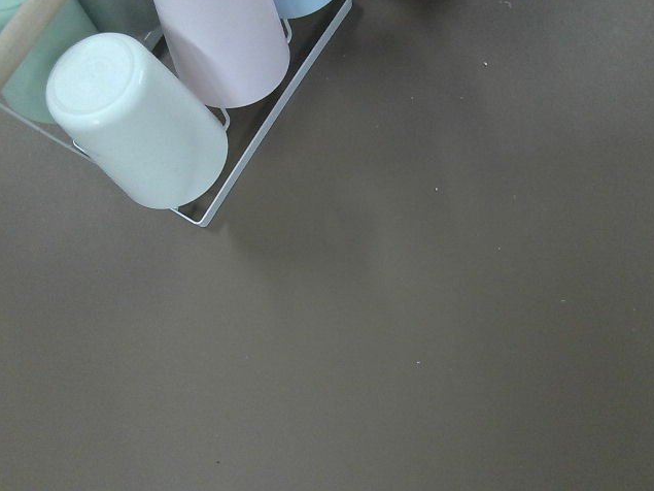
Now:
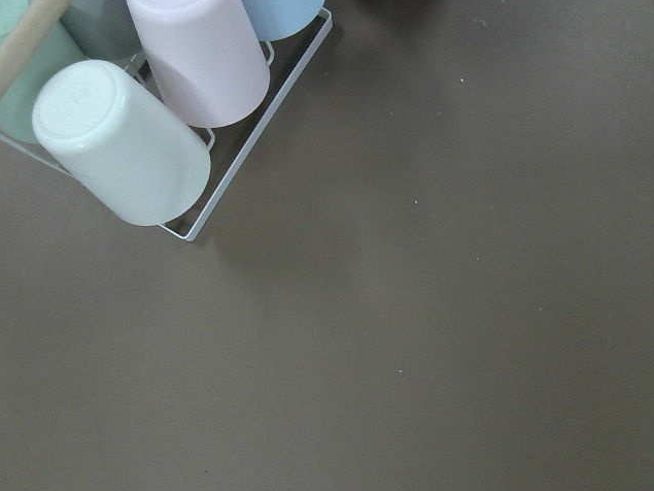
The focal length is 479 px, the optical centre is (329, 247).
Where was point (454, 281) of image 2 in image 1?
[475, 270]
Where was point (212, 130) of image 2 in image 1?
[227, 111]
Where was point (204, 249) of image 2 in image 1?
[218, 235]
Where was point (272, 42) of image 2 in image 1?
[290, 21]
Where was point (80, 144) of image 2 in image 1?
[96, 121]
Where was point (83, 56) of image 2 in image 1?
[98, 31]
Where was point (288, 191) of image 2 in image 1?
[305, 176]
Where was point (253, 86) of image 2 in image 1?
[272, 65]
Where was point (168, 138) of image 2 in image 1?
[185, 117]
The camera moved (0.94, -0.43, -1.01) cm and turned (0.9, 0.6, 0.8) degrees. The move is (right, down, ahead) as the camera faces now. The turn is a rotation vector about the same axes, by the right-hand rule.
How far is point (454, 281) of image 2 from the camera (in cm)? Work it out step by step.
In image 1: (475, 270)
Lens distortion: small
With the camera's turn undone = (475, 270) rotated by (-0.9, -0.6, -0.8) degrees = (470, 275)
Parallax in x = 470 − 454 = 16 px
Pixels from centre = 470 − 329 = 141 px
Depth = (focal length × move right − pixels from centre × move ahead) ÷ parallax = (479 × 0.94 − 141 × (-1.01)) ÷ 16 = (450.26 − (-142.41)) ÷ 16 = 592.67 ÷ 16 = 37.0 cm
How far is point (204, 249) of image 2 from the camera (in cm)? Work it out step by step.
In image 1: (218, 235)
Lens distortion: small
With the camera's turn undone = (218, 235) rotated by (-0.9, -0.6, -0.8) degrees = (213, 244)
Parallax in x = 213 − 204 = 9 px, too small to triangulate
Depth ≈ 39.7 cm
